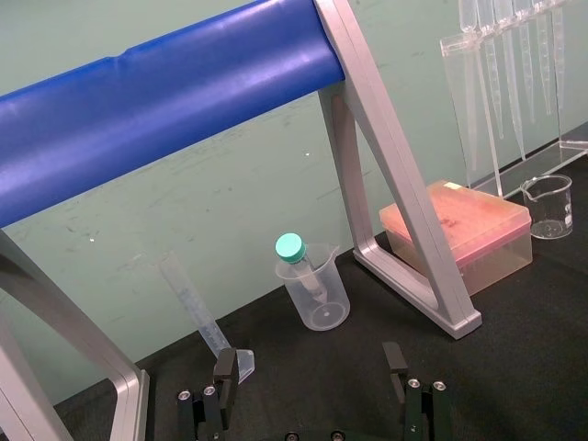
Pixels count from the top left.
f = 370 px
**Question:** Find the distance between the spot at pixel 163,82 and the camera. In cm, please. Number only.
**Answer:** 23.9

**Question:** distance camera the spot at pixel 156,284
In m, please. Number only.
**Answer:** 0.697

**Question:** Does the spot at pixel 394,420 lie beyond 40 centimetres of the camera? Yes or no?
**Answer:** no

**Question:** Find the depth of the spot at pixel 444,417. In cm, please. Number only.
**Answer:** 12.7

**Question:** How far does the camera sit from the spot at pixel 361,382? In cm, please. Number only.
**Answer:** 28.2

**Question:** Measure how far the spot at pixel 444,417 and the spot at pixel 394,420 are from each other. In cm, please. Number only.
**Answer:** 13.6

